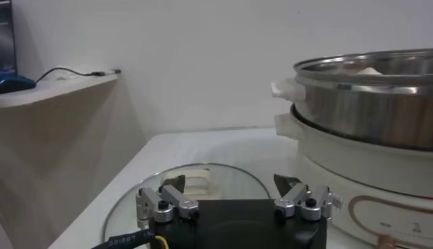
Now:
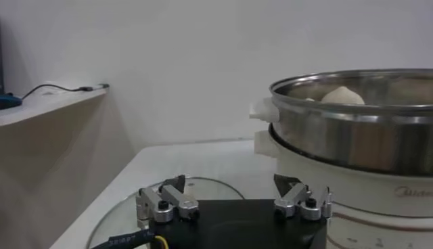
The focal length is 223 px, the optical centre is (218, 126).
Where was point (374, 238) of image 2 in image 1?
[409, 222]
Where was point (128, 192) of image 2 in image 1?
[142, 177]
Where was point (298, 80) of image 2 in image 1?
[323, 62]
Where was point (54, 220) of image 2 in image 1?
[66, 206]
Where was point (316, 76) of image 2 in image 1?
[343, 58]
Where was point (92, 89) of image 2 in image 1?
[104, 74]
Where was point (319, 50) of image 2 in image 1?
[339, 34]
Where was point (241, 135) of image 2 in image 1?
[255, 123]
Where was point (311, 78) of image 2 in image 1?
[337, 59]
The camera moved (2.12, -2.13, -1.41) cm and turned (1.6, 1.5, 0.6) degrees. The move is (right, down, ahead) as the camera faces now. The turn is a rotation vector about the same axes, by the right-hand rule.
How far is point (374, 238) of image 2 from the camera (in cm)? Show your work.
In image 1: (409, 222)
Lens distortion: small
Corrected for the turn = (409, 222) rotated by (-1.6, -1.5, -0.6) degrees = (402, 225)
Parallax in x = 402 - 374 = 28 px
Pixels from centre = 402 - 218 = 184 px
Depth = (focal length * move right - pixels from centre * move ahead) / parallax = (223 * 2.12 - 184 * (-1.41)) / 28 = (472.76 - (-259.44)) / 28 = 732.2 / 28 = 26.2 cm
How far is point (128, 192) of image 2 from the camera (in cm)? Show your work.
In image 1: (142, 177)
Lens distortion: small
Corrected for the turn = (142, 177) rotated by (-1.6, -1.5, -0.6) degrees = (135, 185)
Parallax in x = 135 - 128 = 7 px, too small to triangulate
Depth by eye ≈ 50.8 cm
